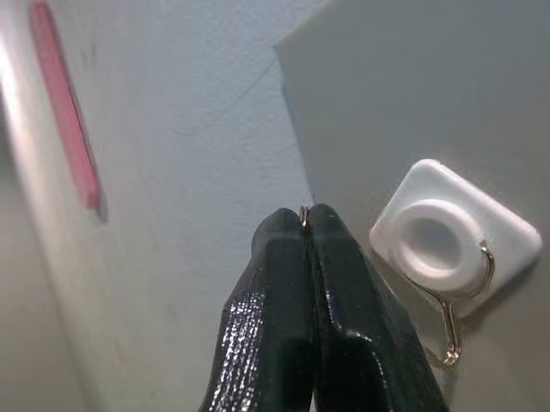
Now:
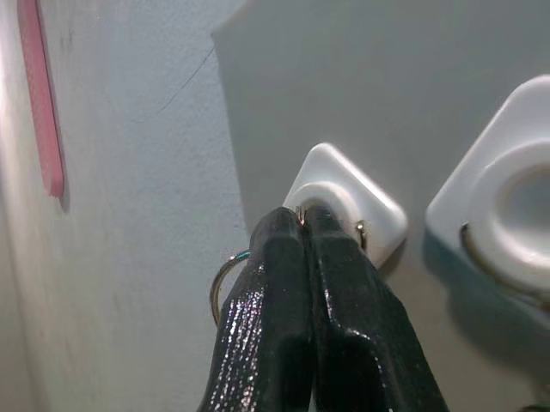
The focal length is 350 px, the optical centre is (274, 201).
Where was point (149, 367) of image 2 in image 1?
hidden
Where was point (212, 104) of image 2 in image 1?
[277, 116]
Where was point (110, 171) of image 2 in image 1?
[154, 183]
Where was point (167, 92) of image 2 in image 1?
[219, 104]
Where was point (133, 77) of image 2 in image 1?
[175, 89]
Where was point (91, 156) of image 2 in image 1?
[129, 168]
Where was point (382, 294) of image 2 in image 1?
on the gripper
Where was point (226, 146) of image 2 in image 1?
[297, 158]
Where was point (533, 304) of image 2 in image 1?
out of view
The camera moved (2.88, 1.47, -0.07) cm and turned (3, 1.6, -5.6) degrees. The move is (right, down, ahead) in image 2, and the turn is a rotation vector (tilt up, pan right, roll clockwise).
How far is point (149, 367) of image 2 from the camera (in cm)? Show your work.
Same point in image 1: hidden, so can't triangulate
Depth ~ 26.6 cm
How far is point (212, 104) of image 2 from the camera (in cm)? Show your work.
Same point in image 1: (277, 116)
Lens distortion: small
Corrected for the turn = (277, 116) rotated by (-3, -1.6, 5.6) degrees = (275, 135)
Shift in x = 275 - 212 = 63 px
Pixels from centre = 275 - 274 = 1 px
Depth = (focal length * move right - pixels from centre * move ahead) / shift = (350 * 2.88 - 1 * (-0.07)) / 63 = (1008 - (-0.07)) / 63 = 1008.07 / 63 = 16.0 cm
